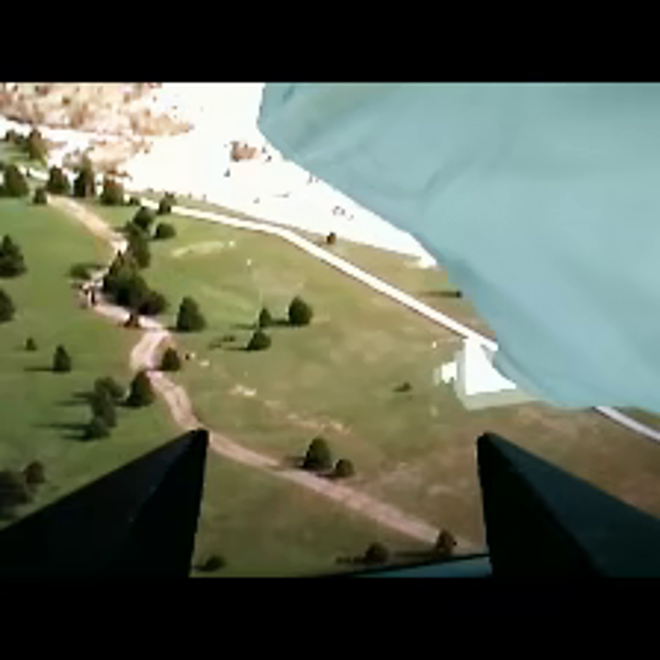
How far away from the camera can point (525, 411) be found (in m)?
0.378

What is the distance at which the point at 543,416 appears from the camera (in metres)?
0.380

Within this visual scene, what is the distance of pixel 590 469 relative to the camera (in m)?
0.394

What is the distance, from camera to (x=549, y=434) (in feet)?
1.260

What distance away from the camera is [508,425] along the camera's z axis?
379mm
